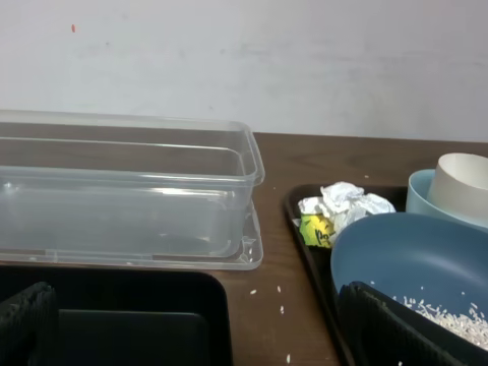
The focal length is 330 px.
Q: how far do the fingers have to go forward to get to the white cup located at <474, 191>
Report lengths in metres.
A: The gripper's remaining advance to be level with the white cup located at <474, 191> is 0.205 m.
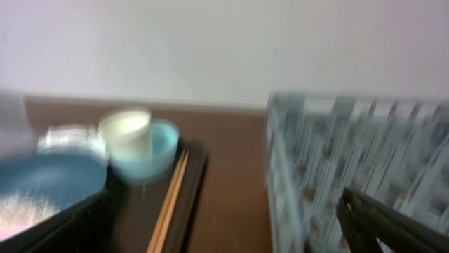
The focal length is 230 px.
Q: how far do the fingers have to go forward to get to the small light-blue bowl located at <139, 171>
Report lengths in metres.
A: The gripper's remaining advance to be level with the small light-blue bowl located at <139, 171> is 0.219 m.
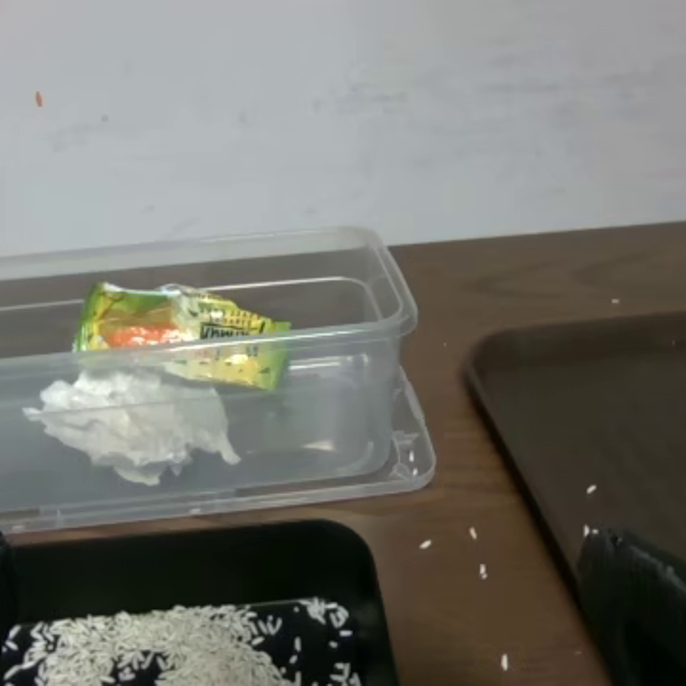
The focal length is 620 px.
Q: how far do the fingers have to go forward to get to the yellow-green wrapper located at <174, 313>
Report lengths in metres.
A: The gripper's remaining advance to be level with the yellow-green wrapper located at <174, 313> is 0.225 m.
